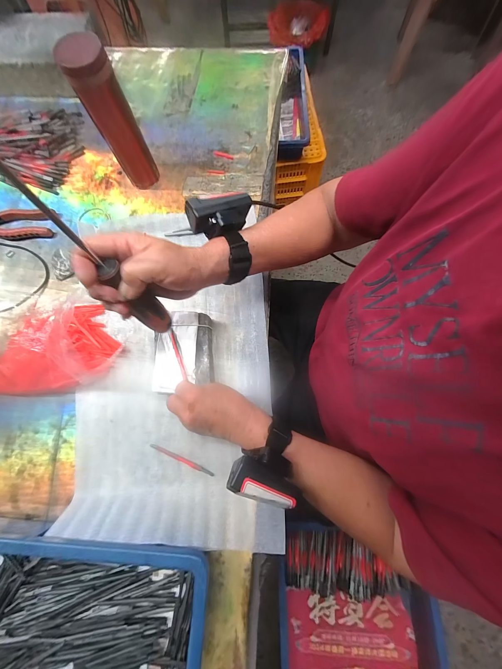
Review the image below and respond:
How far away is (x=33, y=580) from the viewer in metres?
0.319

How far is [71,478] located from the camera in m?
0.361

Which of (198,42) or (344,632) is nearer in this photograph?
(344,632)

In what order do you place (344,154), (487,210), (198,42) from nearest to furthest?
1. (487,210)
2. (344,154)
3. (198,42)

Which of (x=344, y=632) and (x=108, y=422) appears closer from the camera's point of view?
(x=108, y=422)

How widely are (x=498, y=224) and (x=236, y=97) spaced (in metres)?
0.598

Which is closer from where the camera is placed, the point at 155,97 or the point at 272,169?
the point at 272,169

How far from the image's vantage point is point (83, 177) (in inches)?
18.92

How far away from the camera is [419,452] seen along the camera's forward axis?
0.184m

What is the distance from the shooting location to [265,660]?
2.341 ft

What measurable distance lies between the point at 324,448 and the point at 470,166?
272 millimetres

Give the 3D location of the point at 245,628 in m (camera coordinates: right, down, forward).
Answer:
(-0.007, 0.373, 0.306)

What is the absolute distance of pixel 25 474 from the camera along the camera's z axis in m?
0.362

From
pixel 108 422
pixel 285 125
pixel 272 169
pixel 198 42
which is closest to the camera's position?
pixel 108 422

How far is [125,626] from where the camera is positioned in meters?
0.305

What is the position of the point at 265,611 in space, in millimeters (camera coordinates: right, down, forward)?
(48, 896, 781)

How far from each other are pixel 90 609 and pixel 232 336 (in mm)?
398

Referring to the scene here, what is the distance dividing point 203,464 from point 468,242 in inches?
15.34

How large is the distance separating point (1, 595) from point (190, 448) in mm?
291

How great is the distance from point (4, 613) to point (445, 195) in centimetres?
66.7

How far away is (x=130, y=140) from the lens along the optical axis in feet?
1.305

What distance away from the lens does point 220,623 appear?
1.044 feet

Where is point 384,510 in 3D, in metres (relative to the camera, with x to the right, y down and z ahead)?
(0.129, 0.170, 0.234)
